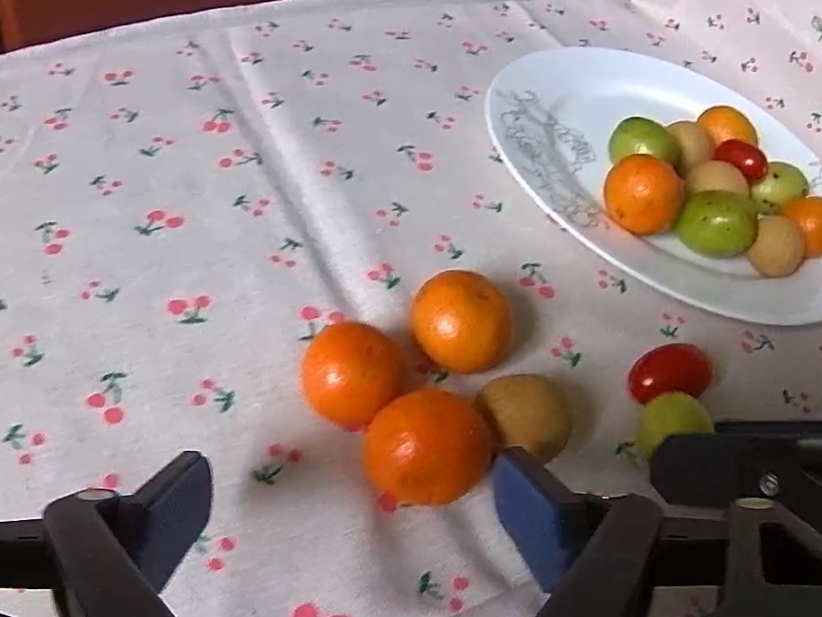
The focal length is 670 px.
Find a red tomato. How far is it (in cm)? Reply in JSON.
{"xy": [670, 372], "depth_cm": 19.8}
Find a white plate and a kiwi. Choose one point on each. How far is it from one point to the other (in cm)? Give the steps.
White plate: pixel (546, 101), depth: about 30.9 cm
Kiwi: pixel (527, 416), depth: about 17.7 cm
Offset across the image: about 13.7 cm
Depth offset = 30.9 - 17.7 = 13.2 cm
Straight-line distance = sqrt(offset across the image^2 + depth offset^2) = sqrt(13.7^2 + 13.2^2) = 19.0 cm
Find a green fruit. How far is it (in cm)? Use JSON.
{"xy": [670, 423], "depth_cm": 16.7}
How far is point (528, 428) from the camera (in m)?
0.176
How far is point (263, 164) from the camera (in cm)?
26.8
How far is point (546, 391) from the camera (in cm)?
18.3
